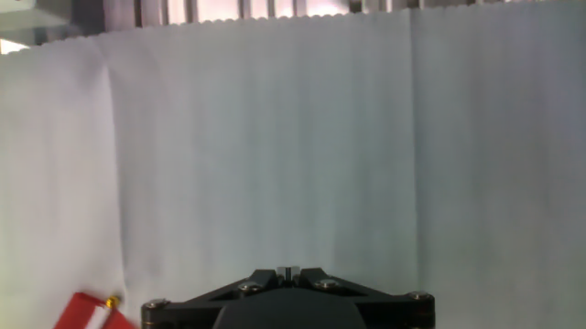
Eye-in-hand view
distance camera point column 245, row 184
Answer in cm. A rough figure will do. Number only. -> 31
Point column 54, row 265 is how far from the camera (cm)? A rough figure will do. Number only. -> 32
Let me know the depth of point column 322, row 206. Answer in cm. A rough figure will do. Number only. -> 30
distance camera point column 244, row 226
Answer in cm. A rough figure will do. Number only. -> 31
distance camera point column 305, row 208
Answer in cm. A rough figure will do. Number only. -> 30
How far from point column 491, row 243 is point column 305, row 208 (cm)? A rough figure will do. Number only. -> 13
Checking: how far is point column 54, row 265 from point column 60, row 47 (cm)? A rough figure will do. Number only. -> 17
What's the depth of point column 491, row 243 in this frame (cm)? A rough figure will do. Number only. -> 29
